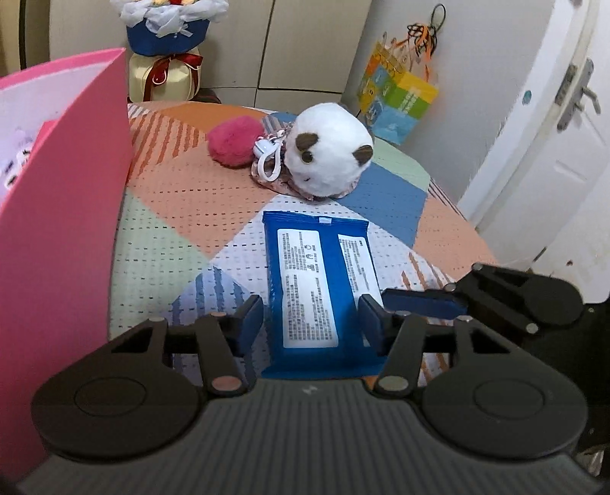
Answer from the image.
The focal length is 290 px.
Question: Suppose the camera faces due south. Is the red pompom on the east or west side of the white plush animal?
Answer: east

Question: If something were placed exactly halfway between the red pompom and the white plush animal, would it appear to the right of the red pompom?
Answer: yes

